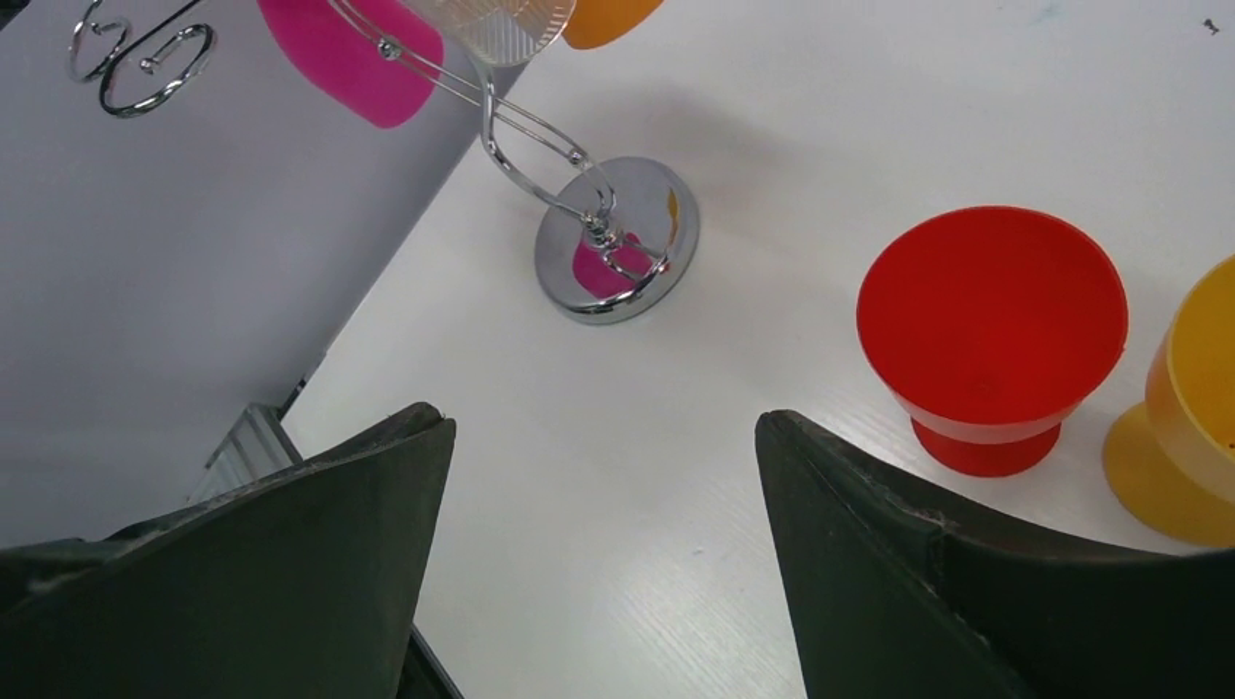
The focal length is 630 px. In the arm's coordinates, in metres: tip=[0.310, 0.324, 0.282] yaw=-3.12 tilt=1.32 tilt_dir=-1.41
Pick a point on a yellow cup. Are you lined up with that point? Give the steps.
Yellow cup: at (1168, 452)
Spot straight below the gripper: (835, 541)
Error right in the image ≈ 0.138 m
Error up in the image ≈ 0.010 m
Image right, in the arm's axes = (cos(yaw), sin(yaw)) = (cos(-3.12), sin(-3.12)) = (-1.000, -0.022)
Image up, in the arm's axes = (-sin(yaw), cos(yaw)) = (0.022, -1.000)
Move = error right × image right + error up × image up = 0.138 × (-1.000, -0.022) + 0.010 × (0.022, -1.000) = (-0.138, -0.013) m
Goal = tip + move = (0.310, 0.324) + (-0.138, -0.013) = (0.172, 0.311) m
Distance to move = √((-0.138)² + (-0.013)²) = 0.139 m
Lined up (within 0.02 m)? 0.139 ≥ 0.02, so no
